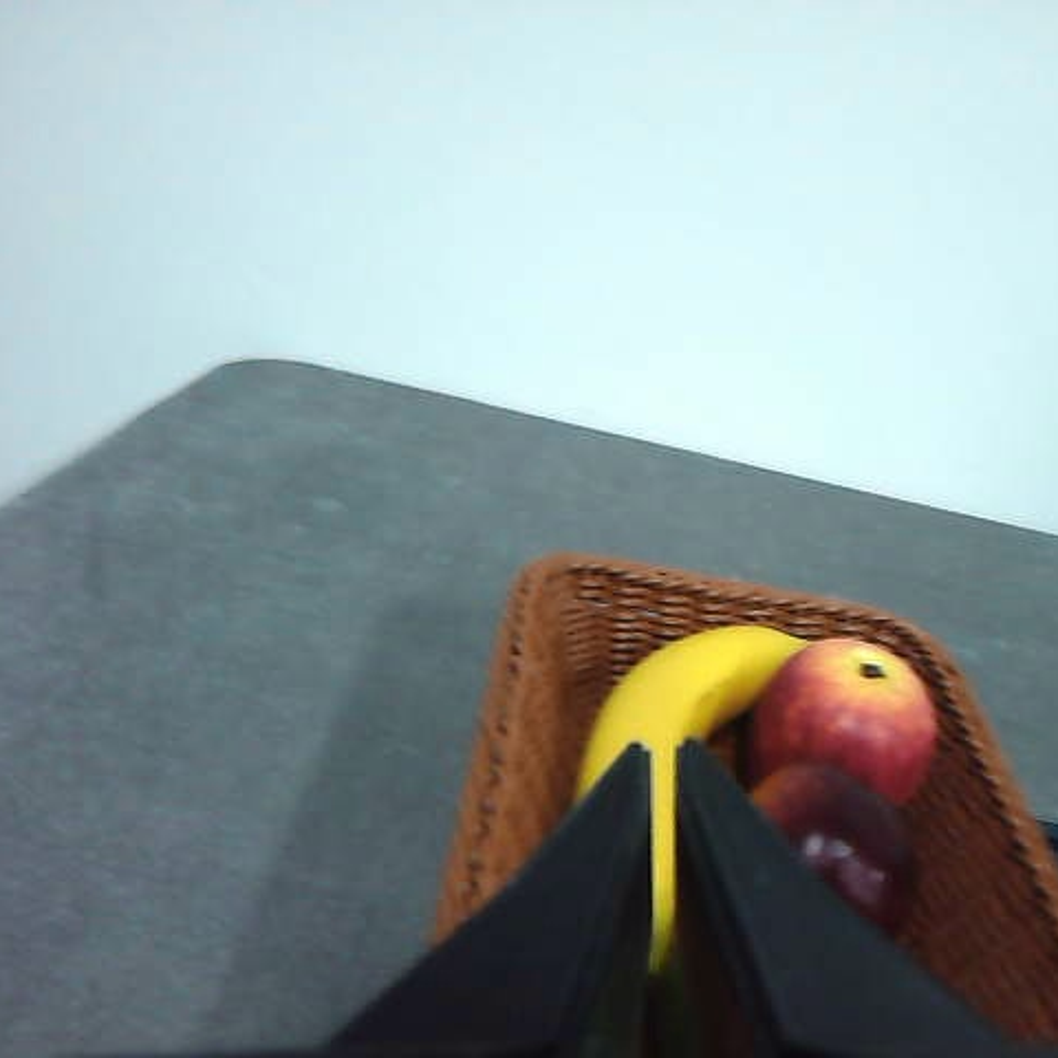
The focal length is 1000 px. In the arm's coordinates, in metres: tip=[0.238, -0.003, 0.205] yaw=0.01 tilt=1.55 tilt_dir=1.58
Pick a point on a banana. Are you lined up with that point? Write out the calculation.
Banana: pixel (682, 695)
Spot straight below the gripper: below the picture
Gap right in the picture ≈ 0.033 m
Gap up in the picture ≈ 0.238 m
Picture right, in the arm's axes = (cos(yaw), sin(yaw)) = (cos(0.01), sin(0.01)) = (1.000, 0.010)
Picture up, in the arm's axes = (-sin(yaw), cos(yaw)) = (-0.010, 1.000)
Move = gap right × picture right + gap up × picture up = 0.033 × (1.000, 0.010) + 0.238 × (-0.010, 1.000) = (0.031, 0.238) m
Target = tip + move = (0.238, -0.003) + (0.031, 0.238) = (0.269, 0.235) m
Length of the move = √(0.031² + 0.238²) = 0.240 m
Lined up (within 0.02 m)? 0.240 ≥ 0.02, so no
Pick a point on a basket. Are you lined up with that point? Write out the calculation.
Basket: pixel (527, 750)
Spot straight below the gripper: below the picture
Gap right in the picture ≈ -0.021 m
Gap up in the picture ≈ 0.187 m
Picture right, in the arm's axes = (cos(yaw), sin(yaw)) = (cos(0.01), sin(0.01)) = (1.000, 0.010)
Picture up, in the arm's axes = (-sin(yaw), cos(yaw)) = (-0.010, 1.000)
Move = gap right × picture right + gap up × picture up = -0.021 × (1.000, 0.010) + 0.187 × (-0.010, 1.000) = (-0.023, 0.187) m
Target = tip + move = (0.238, -0.003) + (-0.023, 0.187) = (0.215, 0.184) m
Length of the move = √((-0.023)² + 0.187²) = 0.188 m
Lined up (within 0.02 m)? 0.188 ≥ 0.02, so no
